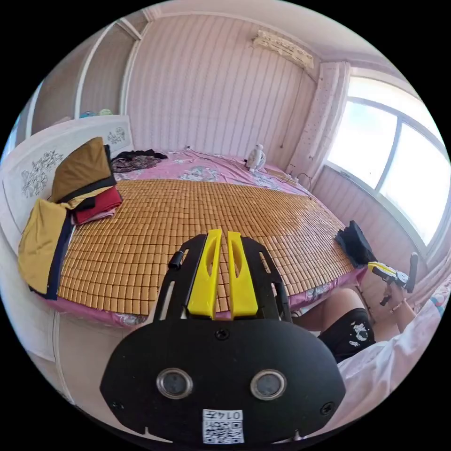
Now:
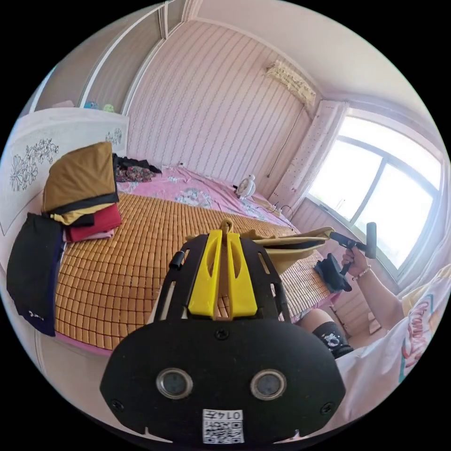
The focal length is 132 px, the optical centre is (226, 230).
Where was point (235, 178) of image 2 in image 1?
[246, 152]
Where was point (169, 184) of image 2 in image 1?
[174, 166]
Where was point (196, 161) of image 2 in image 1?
[203, 142]
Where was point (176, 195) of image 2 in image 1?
[180, 174]
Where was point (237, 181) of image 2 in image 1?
[247, 155]
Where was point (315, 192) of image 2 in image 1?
[334, 159]
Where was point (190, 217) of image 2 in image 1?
[192, 190]
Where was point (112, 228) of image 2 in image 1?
[112, 207]
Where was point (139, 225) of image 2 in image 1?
[139, 203]
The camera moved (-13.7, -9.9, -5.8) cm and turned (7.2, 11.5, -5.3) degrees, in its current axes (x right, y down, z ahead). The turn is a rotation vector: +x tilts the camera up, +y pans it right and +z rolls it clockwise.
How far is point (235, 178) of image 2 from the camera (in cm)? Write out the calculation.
Match in image 1: (246, 152)
Lens distortion: too large to triangulate
Depth ≈ 229.4 cm
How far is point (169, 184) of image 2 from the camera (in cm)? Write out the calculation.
Match in image 1: (174, 166)
Lens distortion: too large to triangulate
Depth ≈ 118.4 cm
